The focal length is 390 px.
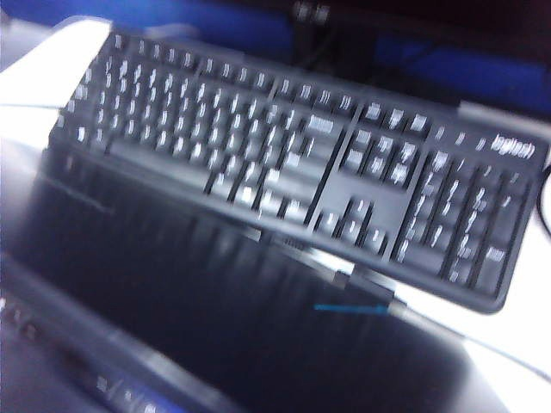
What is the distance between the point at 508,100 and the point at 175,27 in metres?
0.41

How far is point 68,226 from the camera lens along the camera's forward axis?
32.9 cm

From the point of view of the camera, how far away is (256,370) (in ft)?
0.84

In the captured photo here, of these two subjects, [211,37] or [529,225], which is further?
[211,37]

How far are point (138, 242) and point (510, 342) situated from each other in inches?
11.30

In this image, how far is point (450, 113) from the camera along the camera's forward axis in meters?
0.32

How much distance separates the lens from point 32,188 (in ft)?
1.18

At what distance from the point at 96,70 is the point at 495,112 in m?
0.42

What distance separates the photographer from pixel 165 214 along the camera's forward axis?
33.1 cm

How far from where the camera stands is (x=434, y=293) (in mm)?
284

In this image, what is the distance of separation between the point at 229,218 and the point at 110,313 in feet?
0.37

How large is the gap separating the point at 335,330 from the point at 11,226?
281 millimetres

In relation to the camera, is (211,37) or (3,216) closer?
(3,216)

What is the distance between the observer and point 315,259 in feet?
1.00

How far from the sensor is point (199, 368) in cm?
25.7

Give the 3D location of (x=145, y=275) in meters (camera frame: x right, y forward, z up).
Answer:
(-0.103, 0.298, -0.054)

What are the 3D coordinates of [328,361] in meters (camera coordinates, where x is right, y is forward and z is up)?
(0.031, 0.257, -0.102)

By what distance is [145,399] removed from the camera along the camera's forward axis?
0.813 ft

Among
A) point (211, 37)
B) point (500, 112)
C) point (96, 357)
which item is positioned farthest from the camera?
point (211, 37)

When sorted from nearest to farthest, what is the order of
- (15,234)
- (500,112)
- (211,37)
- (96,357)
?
1. (96,357)
2. (15,234)
3. (500,112)
4. (211,37)

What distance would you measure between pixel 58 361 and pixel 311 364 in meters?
0.17

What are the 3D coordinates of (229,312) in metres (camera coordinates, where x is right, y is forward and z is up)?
(-0.036, 0.279, -0.077)

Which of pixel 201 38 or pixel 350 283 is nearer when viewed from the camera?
pixel 350 283
